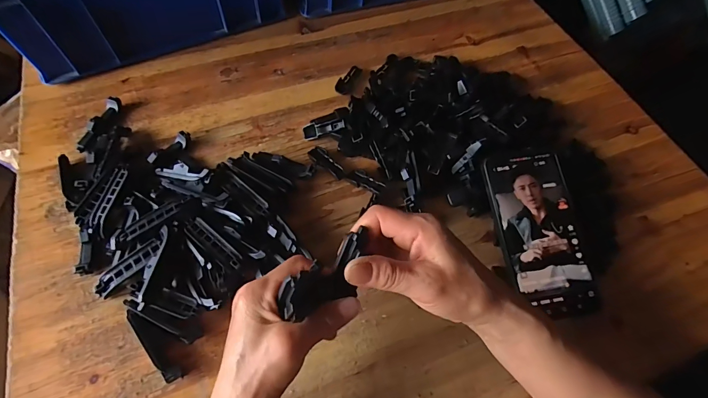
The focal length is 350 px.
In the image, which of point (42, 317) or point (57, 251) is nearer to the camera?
point (42, 317)

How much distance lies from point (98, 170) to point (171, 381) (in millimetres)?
230

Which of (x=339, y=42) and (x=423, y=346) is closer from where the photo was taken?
(x=423, y=346)

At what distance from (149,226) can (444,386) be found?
302 millimetres

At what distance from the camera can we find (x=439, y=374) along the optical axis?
31.8 centimetres

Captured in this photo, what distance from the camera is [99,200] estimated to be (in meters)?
0.344

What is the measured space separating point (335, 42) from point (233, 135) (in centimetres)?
21.0

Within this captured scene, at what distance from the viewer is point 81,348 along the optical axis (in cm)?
30.3

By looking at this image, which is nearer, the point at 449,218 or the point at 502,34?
the point at 449,218

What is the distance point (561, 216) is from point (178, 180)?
1.260 ft

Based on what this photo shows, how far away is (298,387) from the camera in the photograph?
305mm

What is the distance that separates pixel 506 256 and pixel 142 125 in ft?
1.407

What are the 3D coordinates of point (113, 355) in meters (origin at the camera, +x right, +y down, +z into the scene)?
(-0.206, 0.134, 0.301)

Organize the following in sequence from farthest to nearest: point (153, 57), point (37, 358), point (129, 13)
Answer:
point (153, 57), point (129, 13), point (37, 358)

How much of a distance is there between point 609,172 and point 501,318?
0.279m

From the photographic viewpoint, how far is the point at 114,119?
406 millimetres

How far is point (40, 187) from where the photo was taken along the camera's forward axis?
1.198 ft

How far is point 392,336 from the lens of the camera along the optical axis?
331 mm

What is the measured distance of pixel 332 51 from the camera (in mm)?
492

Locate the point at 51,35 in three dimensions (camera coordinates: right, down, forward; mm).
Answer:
(-338, -183, 379)

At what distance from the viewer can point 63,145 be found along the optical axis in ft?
1.279

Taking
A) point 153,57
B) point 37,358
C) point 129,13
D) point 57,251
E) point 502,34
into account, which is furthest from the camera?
point 502,34

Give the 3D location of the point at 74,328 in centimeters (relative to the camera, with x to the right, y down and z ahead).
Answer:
(-24.9, 11.5, 31.0)
